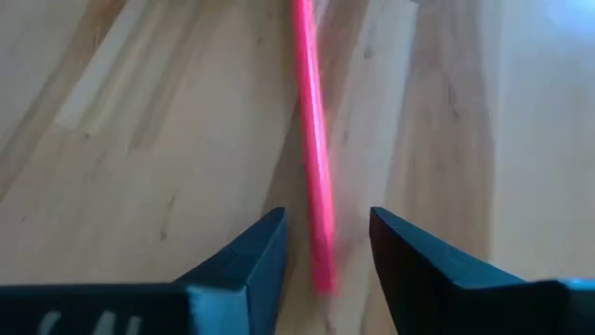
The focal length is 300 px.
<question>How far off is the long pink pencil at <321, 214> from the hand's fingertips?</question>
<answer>approximately 0.6 cm</answer>
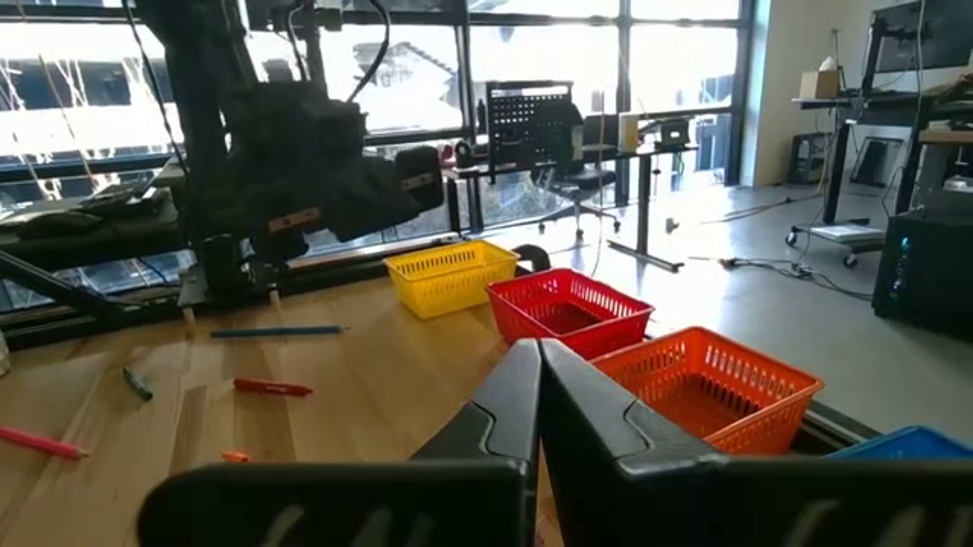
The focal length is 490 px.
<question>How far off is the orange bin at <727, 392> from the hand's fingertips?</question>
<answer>approximately 33.9 cm</answer>
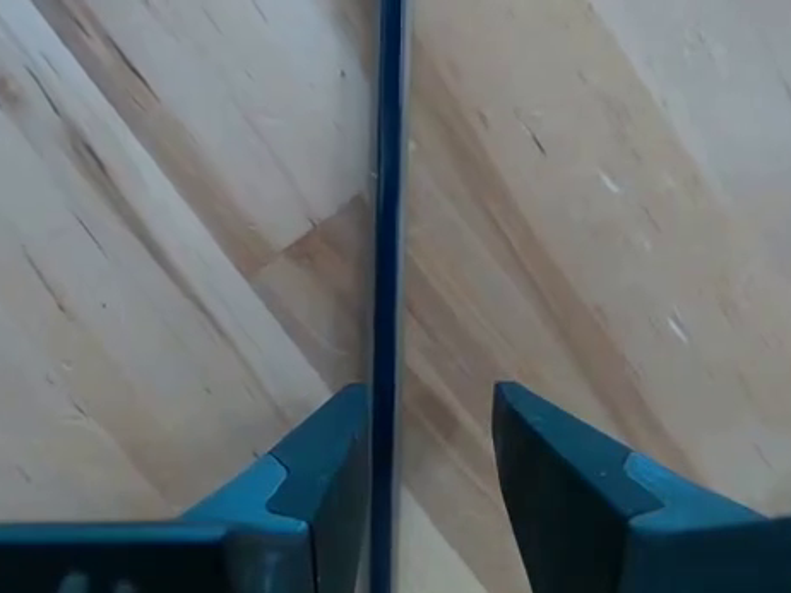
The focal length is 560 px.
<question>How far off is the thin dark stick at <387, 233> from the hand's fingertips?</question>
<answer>approximately 3.6 cm</answer>
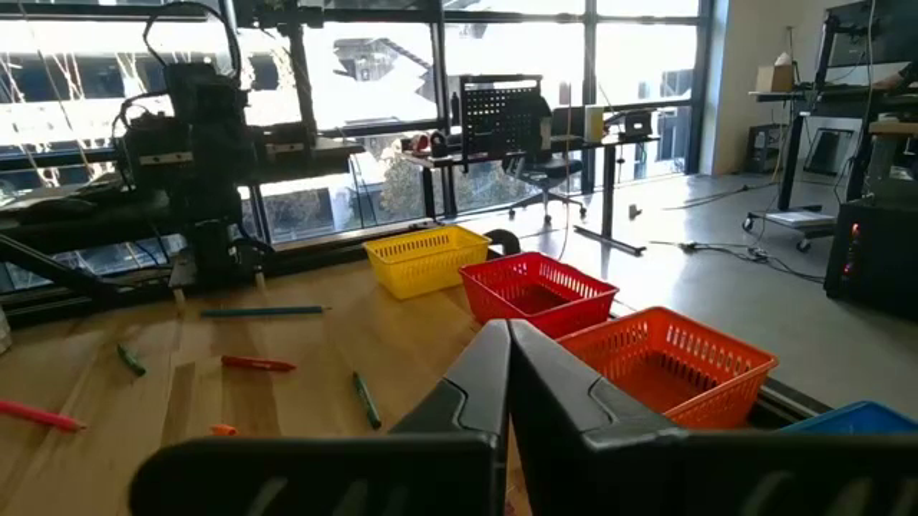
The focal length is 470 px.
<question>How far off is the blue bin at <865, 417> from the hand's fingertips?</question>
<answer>approximately 32.9 cm</answer>
